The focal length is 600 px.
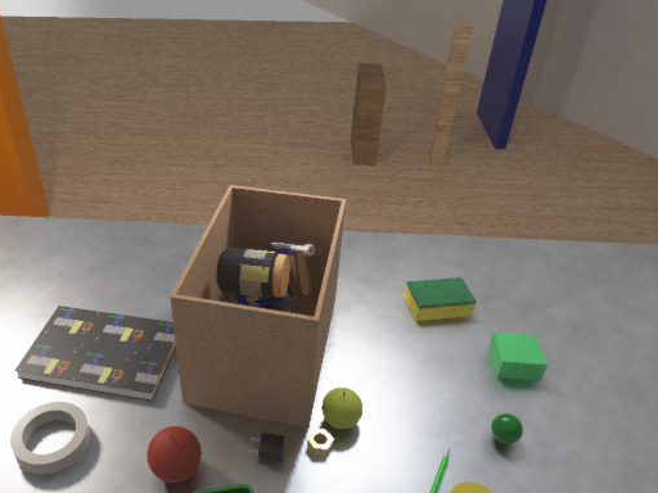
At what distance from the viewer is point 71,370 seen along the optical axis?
91.5cm

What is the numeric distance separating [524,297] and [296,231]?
45.9 cm

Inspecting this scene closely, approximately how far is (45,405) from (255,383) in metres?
0.32

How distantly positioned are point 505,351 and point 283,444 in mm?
400

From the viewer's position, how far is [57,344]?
37.63 inches

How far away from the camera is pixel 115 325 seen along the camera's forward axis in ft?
3.29

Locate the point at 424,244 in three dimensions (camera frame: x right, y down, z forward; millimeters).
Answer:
(198, -4, 1300)

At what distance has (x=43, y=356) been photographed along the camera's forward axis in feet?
3.06

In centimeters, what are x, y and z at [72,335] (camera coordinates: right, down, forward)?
(-43.8, 15.3, 97.5)

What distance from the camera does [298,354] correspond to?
80.7 cm

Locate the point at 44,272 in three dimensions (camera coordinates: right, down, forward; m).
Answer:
(-0.566, 0.052, 1.130)

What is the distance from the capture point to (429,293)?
111.3 cm

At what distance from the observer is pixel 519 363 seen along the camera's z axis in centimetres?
99.2

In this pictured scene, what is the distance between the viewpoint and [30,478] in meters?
0.78

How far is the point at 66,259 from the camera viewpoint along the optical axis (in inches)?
45.98

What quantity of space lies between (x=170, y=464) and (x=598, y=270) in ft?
3.04
